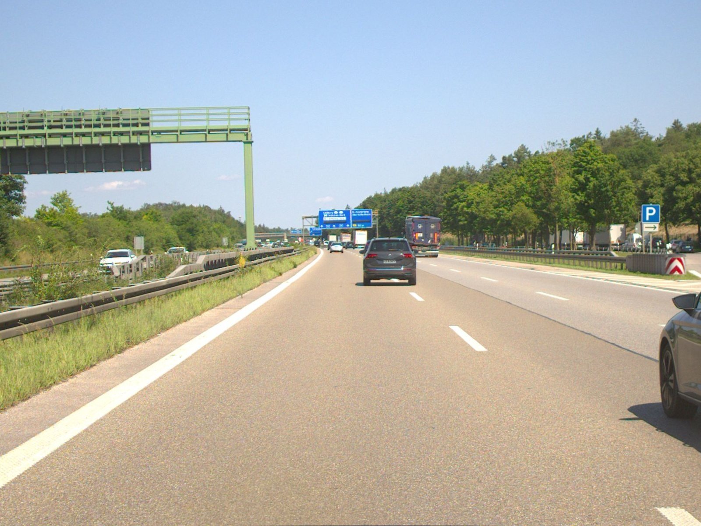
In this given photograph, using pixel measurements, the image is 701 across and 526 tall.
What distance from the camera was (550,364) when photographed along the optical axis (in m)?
19.2

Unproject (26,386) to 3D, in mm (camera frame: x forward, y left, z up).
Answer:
(14175, 3046, -1153)

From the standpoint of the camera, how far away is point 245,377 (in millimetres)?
17571

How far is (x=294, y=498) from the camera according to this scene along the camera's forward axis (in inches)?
366

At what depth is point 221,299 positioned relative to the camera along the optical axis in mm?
34488

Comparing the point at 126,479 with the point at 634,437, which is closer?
the point at 126,479

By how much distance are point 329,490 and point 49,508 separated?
178cm

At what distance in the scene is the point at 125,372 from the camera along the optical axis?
720 inches

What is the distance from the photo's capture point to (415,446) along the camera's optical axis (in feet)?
38.2

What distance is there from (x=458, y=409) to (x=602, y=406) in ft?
4.80

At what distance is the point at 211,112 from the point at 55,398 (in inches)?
2587

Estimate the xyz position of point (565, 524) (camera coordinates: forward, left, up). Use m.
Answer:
(8.42, -1.21, -1.46)

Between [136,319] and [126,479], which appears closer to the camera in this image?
[126,479]

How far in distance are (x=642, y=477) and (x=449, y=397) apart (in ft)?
17.6

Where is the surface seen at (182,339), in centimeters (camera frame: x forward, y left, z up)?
(2429, 272, -122)

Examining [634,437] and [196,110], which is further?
[196,110]

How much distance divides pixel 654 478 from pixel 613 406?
14.7ft

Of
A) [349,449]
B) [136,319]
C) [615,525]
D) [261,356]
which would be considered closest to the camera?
[615,525]

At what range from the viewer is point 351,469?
409 inches

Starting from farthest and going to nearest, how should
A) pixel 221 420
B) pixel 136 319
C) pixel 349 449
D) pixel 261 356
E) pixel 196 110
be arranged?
pixel 196 110
pixel 136 319
pixel 261 356
pixel 221 420
pixel 349 449

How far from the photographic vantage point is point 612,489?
9579mm

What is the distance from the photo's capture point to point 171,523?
846cm

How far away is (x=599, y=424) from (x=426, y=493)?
3.97m
